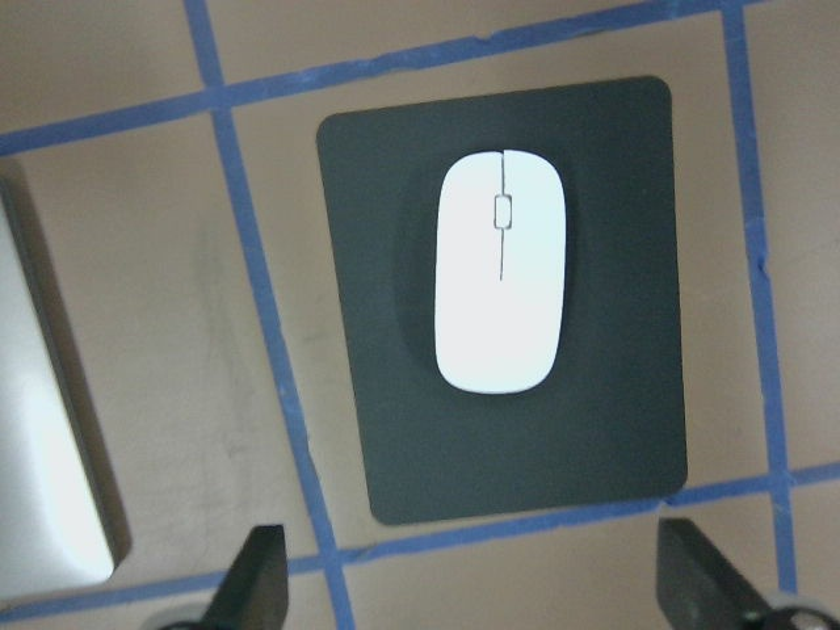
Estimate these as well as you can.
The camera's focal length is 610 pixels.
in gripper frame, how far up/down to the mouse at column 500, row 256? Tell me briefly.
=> It's 0.074 m up.
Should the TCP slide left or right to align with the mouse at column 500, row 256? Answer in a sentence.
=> To bring the tool in line with the mouse at column 500, row 256, nudge it right.
